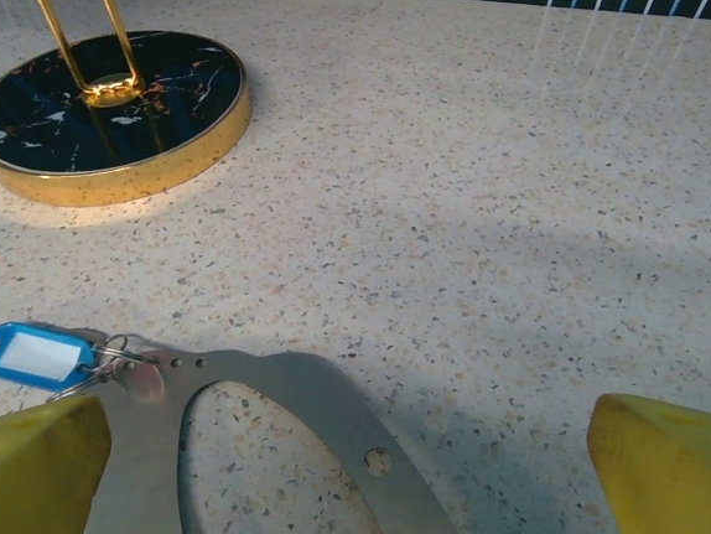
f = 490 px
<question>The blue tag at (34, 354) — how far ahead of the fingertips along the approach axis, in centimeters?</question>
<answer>Measured along the approach axis, the fingertips are short of the blue tag at (34, 354) by 7.8 cm.</answer>
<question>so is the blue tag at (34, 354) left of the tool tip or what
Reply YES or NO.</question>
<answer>YES.</answer>
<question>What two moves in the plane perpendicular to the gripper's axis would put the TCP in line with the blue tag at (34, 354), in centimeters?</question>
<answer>To line the gripper up with the blue tag at (34, 354) in its own frame, it should move 12.0 cm left and 4.9 cm down.</answer>
